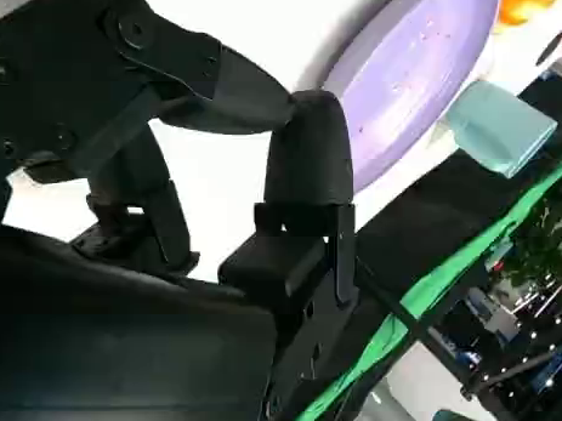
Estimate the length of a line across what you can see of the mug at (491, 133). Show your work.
Actual size: about 8.0 cm
Endpoints: (473, 158), (517, 99)
Apparent size = sqrt((517 - 473)^2 + (158 - 99)^2) = 74 px
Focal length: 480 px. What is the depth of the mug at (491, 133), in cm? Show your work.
Distance = focal length * actual size / apparent size = 480 * 8.0 / 74 = 51.9 cm
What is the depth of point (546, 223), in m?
3.947
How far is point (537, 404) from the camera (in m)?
5.005
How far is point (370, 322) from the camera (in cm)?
89.6
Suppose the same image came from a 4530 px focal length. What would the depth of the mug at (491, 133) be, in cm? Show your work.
Distance = focal length * actual size / apparent size = 4530 * 8.0 / 74 = 489.7 cm
